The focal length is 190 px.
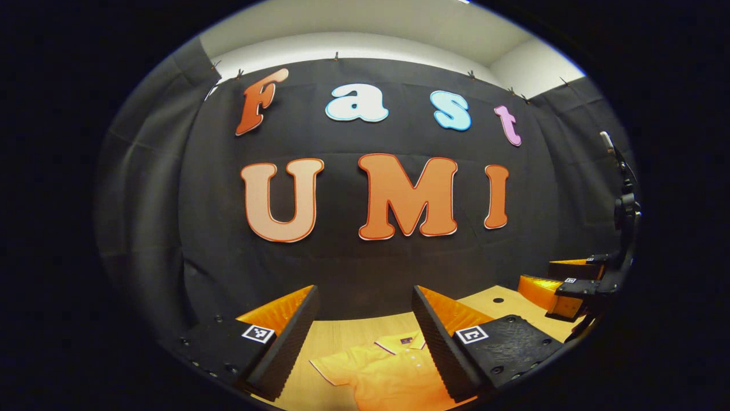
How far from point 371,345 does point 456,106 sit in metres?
1.16

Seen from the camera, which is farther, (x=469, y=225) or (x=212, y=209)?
(x=469, y=225)

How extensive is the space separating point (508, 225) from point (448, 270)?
1.364 feet

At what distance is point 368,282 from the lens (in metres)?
0.66

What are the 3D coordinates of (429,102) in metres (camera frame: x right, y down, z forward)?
(0.282, -0.521, 0.660)

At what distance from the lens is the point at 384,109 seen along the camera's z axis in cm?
64.3

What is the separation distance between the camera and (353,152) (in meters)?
0.64

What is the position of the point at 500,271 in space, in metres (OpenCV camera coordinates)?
(0.715, 0.390, 0.717)

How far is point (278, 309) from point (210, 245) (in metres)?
0.71

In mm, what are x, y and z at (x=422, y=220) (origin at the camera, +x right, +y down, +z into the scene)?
(218, 63, 673)

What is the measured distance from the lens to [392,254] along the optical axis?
26.57 inches

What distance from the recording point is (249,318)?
77mm

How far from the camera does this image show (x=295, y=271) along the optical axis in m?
0.63

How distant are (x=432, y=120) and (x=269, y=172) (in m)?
0.70

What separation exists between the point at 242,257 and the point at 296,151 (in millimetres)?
516

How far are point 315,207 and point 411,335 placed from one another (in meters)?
0.64

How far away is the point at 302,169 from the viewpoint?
62.4cm

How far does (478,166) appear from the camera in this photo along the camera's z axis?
683 millimetres

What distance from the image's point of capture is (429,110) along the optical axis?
66.2 centimetres
